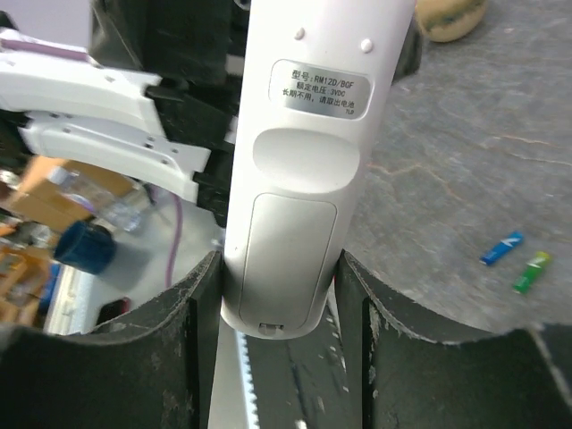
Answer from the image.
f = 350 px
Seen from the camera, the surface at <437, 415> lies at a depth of 56 mm.
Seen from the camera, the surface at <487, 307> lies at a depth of 313 mm.
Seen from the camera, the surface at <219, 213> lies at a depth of 420 mm.
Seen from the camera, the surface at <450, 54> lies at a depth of 509 mm.
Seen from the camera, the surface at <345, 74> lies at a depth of 100 mm.
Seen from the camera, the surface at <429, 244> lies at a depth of 374 mm.
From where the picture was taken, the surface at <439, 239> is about 371 mm away.
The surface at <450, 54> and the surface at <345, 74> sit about 508 mm from each other.
